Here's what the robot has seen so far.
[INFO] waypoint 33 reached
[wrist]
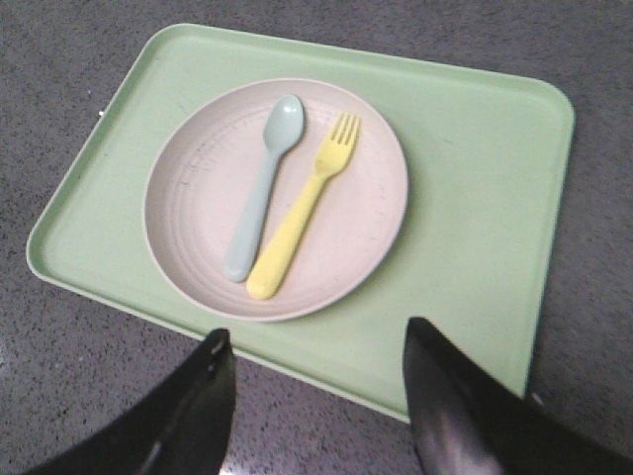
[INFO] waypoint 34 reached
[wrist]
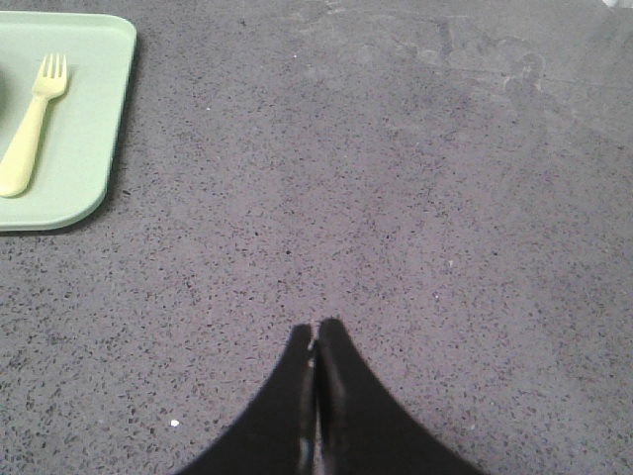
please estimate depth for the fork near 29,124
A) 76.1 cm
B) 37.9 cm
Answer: B
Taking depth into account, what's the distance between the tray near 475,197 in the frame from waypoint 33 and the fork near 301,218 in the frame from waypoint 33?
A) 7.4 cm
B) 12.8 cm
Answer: B
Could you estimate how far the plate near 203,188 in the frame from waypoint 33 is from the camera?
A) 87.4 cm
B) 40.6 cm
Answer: B
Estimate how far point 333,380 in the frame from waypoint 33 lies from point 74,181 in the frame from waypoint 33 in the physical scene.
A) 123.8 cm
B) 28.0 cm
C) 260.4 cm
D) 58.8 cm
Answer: B
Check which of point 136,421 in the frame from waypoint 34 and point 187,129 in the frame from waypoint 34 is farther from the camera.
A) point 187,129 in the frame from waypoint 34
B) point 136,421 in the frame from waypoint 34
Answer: A
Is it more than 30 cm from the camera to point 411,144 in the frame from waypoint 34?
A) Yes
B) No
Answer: A
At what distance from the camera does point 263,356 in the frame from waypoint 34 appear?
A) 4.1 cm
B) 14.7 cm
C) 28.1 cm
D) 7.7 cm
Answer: C
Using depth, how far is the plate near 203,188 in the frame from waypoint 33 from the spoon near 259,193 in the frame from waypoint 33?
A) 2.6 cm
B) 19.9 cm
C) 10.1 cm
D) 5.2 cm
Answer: D
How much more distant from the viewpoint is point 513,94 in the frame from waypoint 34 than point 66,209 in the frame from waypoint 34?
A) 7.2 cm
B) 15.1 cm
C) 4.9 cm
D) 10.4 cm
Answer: B
